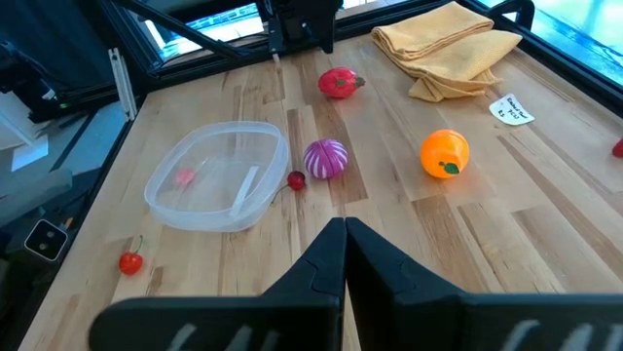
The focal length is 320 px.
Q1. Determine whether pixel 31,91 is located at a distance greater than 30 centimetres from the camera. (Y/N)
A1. Y

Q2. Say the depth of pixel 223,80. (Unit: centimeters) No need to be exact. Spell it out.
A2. sixty-eight centimetres

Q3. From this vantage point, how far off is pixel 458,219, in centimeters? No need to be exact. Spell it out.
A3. thirty-three centimetres

